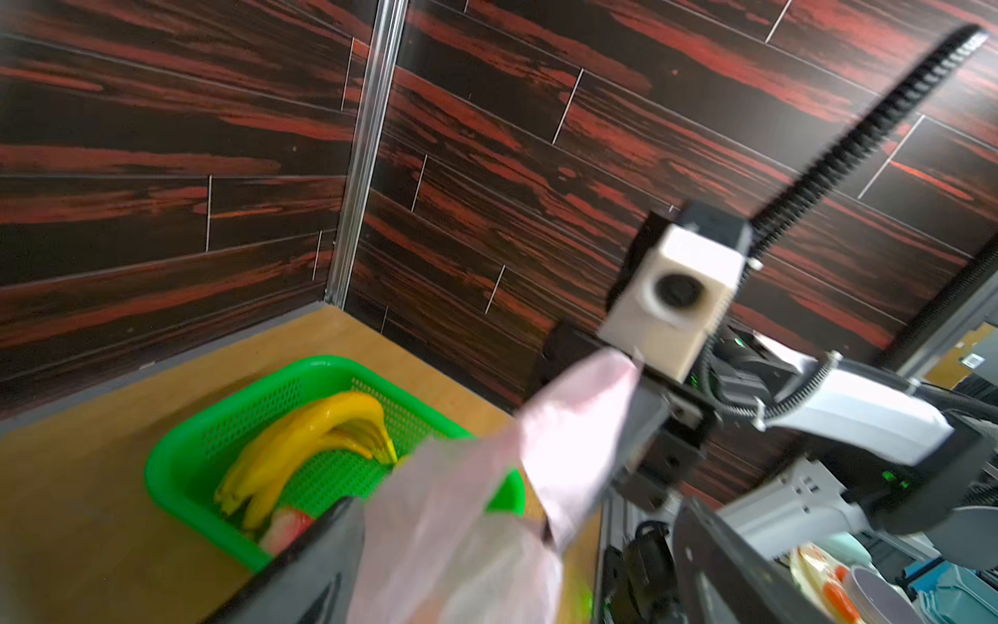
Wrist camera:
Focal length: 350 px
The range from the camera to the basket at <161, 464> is 0.338 meters.
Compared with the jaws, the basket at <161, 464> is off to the left.
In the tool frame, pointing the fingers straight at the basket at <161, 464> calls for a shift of 0.339 meters left and 0.182 meters down.
